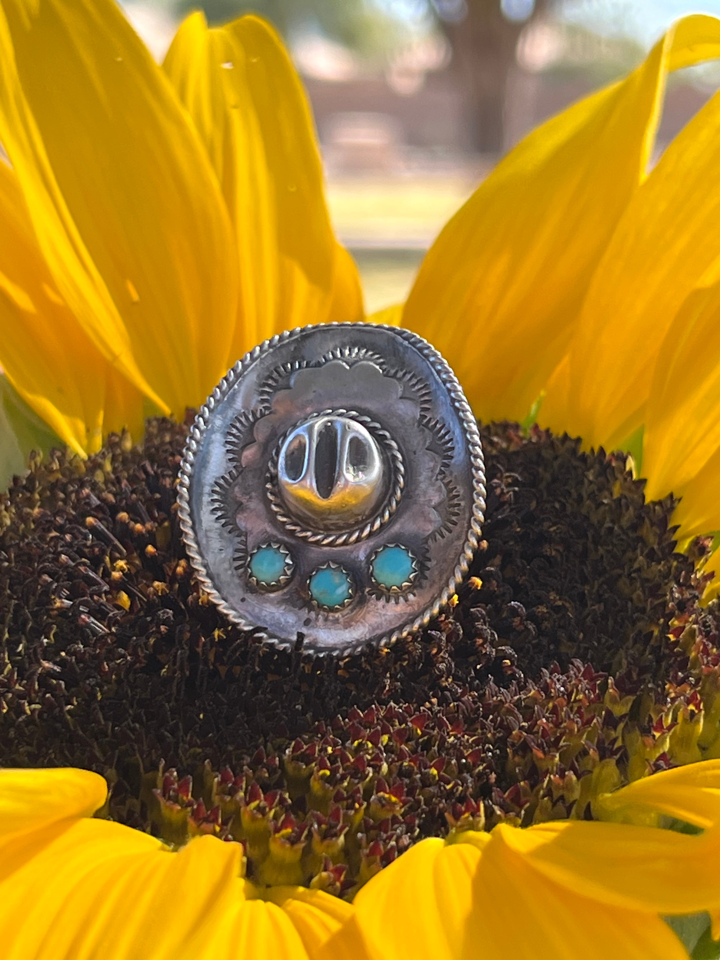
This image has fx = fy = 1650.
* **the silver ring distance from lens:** 16.0 cm
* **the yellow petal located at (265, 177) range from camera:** 19.1 cm
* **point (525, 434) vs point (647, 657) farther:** Point (525, 434)
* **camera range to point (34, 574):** 16.4 cm
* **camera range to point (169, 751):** 14.7 cm
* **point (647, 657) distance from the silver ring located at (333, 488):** 3.4 cm
